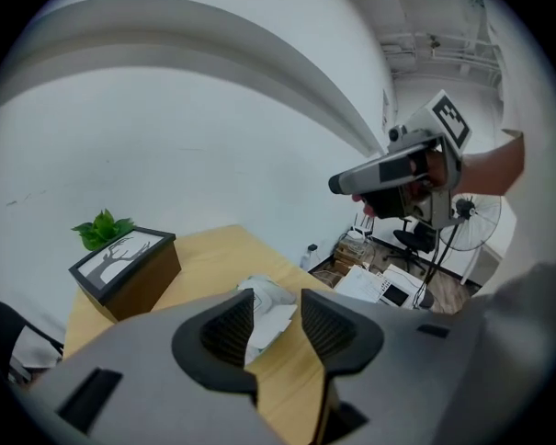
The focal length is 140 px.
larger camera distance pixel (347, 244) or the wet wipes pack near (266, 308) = Pixel (347, 244).
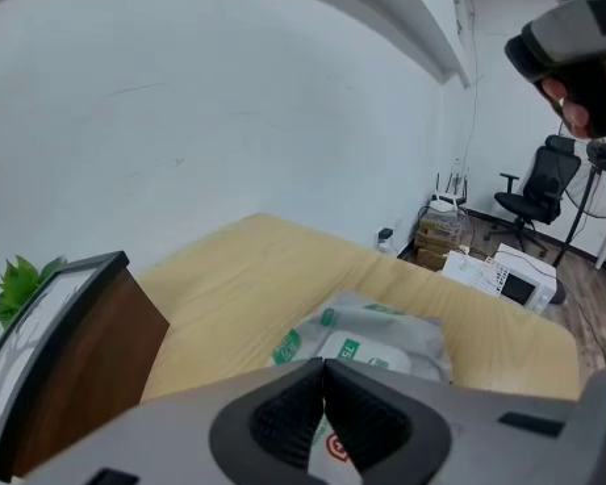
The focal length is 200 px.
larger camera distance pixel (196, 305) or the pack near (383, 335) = Pixel (196, 305).
